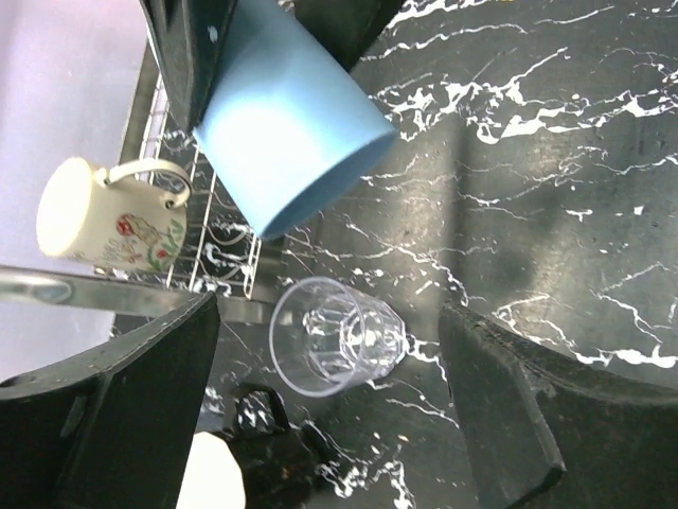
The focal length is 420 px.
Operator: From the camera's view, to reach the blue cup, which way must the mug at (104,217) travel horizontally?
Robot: right
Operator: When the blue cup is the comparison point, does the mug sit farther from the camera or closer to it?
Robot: farther
